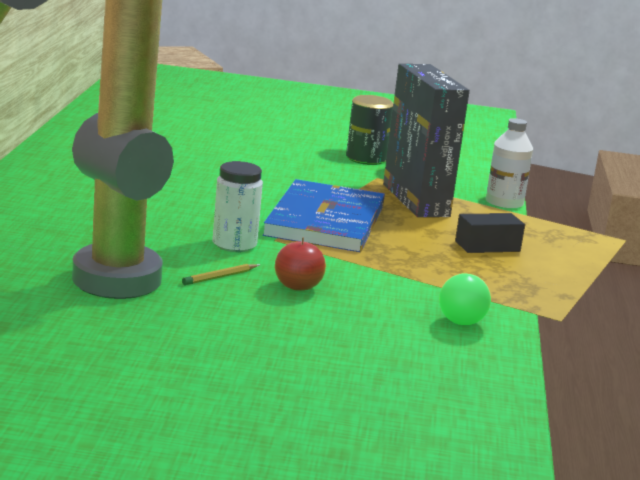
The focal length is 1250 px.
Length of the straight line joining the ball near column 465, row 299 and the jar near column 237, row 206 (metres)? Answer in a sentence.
It comes to 0.36 meters.
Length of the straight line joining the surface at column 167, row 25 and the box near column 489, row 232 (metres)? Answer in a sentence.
It comes to 3.97 meters.
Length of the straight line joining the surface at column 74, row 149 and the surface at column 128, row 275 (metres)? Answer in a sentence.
It comes to 0.17 meters.
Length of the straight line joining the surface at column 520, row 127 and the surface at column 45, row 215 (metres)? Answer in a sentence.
It comes to 0.78 meters.
